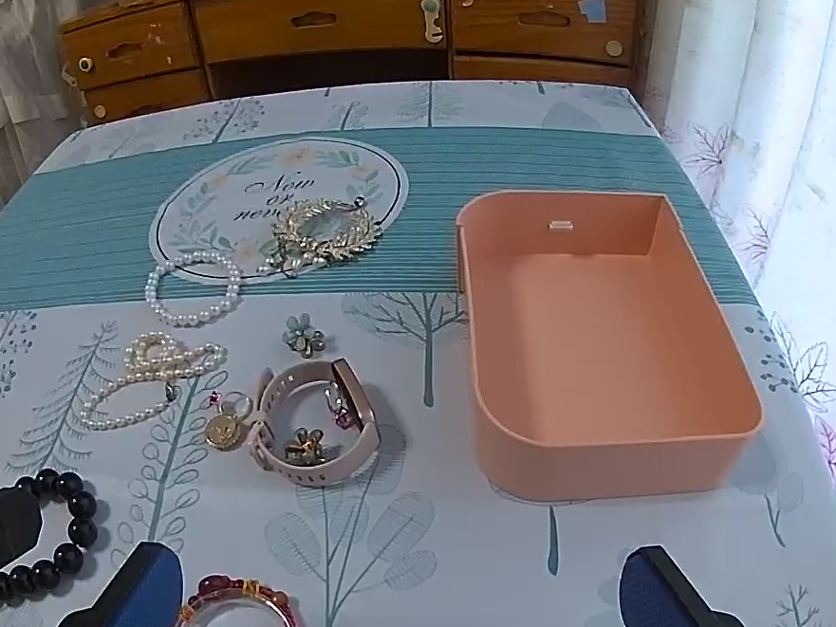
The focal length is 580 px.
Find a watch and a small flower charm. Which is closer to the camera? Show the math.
Watch: at (346, 395), depth ≈ 27.4 cm
Small flower charm: at (305, 340), depth ≈ 31.5 cm
Depths: 27.4 < 31.5
Answer: watch
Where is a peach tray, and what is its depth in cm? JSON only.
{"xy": [610, 382], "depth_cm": 29.2}
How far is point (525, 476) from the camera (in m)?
0.240
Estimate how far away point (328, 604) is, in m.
0.233
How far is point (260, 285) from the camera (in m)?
0.363
